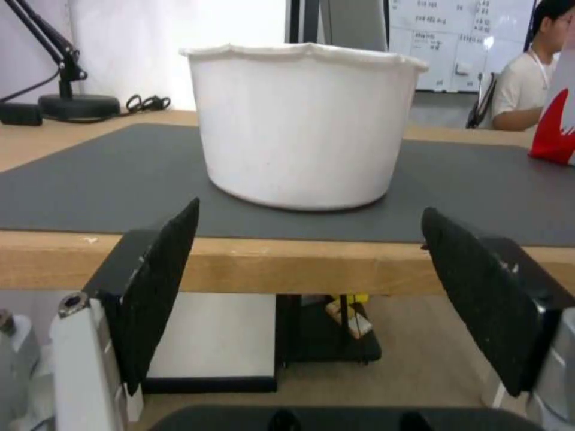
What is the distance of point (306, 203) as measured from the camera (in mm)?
243

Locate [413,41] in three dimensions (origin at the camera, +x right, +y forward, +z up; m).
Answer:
(1.204, 2.762, 1.246)

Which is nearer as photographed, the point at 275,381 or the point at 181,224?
the point at 181,224

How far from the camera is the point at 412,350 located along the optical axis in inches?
52.85

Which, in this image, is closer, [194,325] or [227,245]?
[227,245]

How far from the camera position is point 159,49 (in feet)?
2.49

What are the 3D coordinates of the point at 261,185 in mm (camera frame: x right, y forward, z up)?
(-21, 241, 19)

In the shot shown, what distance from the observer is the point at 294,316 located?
1262 millimetres

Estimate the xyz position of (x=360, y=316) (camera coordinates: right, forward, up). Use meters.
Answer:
(0.333, 1.329, -0.346)

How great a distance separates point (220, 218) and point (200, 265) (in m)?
0.05

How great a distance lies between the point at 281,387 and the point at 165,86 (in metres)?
0.90

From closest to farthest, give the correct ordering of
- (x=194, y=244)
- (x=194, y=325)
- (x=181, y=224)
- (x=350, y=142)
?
1. (x=181, y=224)
2. (x=194, y=244)
3. (x=350, y=142)
4. (x=194, y=325)

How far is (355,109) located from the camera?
21.8 cm

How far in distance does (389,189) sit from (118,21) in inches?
30.26

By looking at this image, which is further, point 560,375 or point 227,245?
point 227,245

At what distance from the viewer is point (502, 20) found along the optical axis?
9.089 ft

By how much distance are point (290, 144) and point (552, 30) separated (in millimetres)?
2467

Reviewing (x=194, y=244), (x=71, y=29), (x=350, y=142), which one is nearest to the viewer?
(x=194, y=244)

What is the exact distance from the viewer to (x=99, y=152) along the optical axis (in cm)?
36.7

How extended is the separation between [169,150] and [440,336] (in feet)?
4.85

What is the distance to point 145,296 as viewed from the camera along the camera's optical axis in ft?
0.29

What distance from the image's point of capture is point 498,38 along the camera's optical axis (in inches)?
110.78

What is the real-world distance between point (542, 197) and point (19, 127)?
2.471 feet
